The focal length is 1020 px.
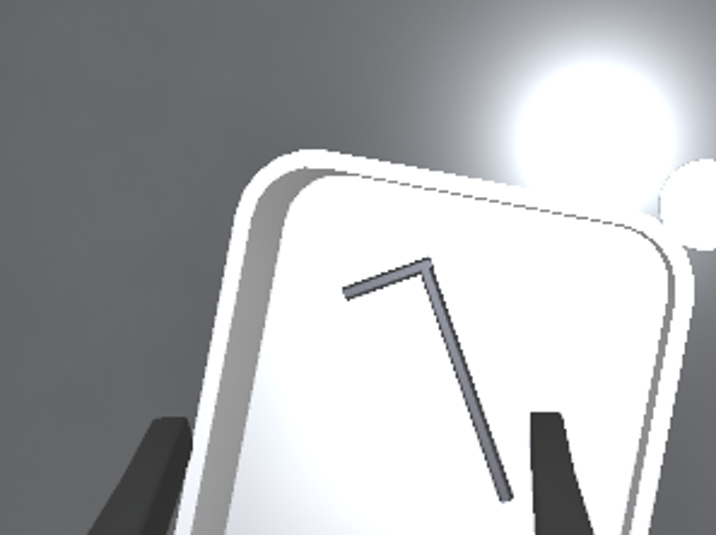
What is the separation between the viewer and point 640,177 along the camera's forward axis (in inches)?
11.10

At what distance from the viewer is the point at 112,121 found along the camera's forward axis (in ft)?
1.043

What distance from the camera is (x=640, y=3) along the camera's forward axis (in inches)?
11.07

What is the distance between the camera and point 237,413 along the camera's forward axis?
0.297 metres

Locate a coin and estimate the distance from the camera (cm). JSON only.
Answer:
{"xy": [705, 206], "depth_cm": 27.6}

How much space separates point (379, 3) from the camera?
0.980 feet

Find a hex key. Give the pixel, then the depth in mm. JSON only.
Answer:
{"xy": [454, 355], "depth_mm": 288}

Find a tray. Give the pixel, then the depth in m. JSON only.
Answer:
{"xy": [382, 444], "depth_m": 0.297}
